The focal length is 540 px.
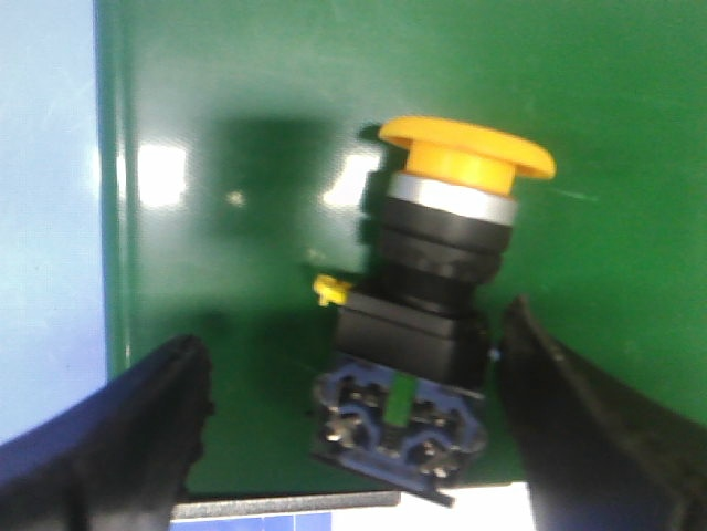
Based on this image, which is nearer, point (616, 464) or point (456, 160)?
point (616, 464)

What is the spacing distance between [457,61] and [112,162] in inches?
3.54

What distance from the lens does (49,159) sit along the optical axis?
16.9 cm

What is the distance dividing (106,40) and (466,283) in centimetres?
10.1

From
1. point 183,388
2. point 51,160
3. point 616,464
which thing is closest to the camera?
point 616,464

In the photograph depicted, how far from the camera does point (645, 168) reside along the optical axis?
5.84 inches

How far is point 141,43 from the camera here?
0.130m

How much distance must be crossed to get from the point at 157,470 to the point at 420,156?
7.6 centimetres

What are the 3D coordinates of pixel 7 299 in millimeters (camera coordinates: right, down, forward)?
(-110, 18, 172)

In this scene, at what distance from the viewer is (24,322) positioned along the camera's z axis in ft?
0.570

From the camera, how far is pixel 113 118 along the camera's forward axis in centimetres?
13.3

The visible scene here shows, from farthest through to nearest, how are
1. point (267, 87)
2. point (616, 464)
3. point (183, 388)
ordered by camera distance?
point (267, 87) > point (183, 388) > point (616, 464)

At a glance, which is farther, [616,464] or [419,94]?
[419,94]

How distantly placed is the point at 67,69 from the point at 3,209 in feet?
0.156

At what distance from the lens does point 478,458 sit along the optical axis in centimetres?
15.3

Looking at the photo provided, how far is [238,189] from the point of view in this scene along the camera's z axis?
0.449 feet

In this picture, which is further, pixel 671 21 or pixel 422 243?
pixel 671 21

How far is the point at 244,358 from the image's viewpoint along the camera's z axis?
14.2cm

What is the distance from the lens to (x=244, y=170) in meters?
0.136

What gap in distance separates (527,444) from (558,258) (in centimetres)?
6.2

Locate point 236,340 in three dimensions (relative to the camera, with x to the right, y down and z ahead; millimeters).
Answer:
(-31, 26, 142)

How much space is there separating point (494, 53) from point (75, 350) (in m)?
0.155

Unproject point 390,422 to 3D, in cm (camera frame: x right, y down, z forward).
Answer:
(0.7, 3.6, 10.9)
